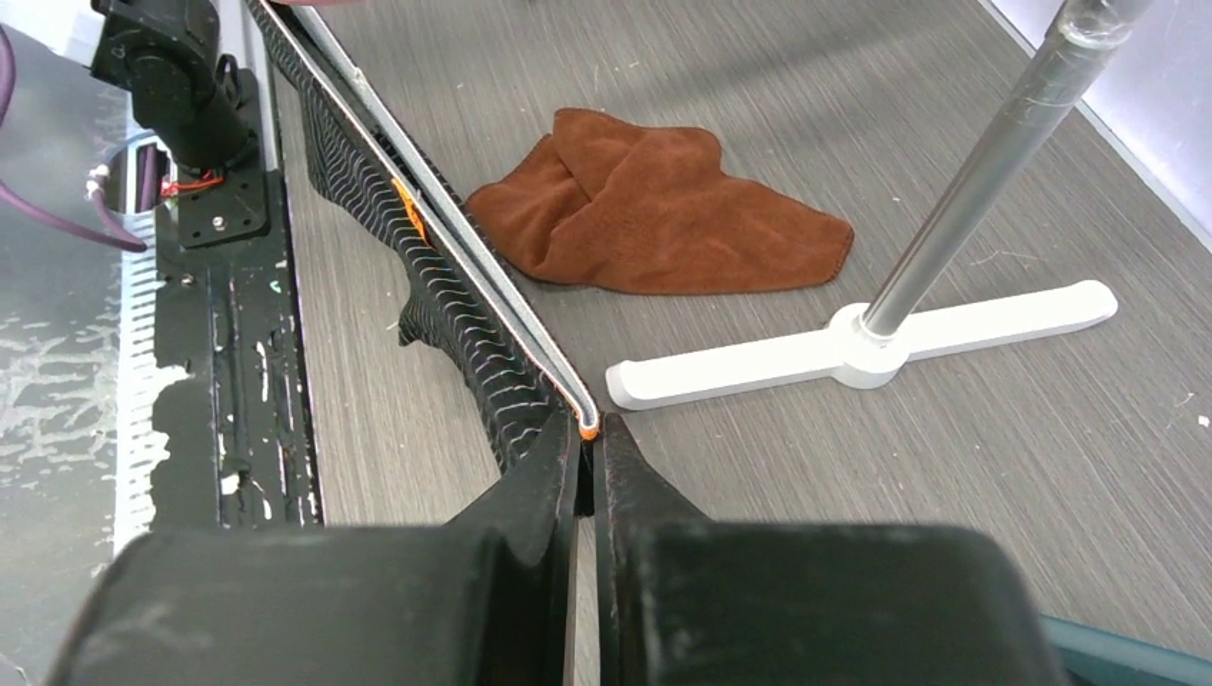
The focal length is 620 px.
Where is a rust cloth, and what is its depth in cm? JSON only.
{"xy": [616, 213], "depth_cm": 44.2}
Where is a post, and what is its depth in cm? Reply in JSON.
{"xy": [1079, 60], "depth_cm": 23.4}
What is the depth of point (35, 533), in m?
0.40
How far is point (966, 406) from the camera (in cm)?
43.5
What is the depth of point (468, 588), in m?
0.04
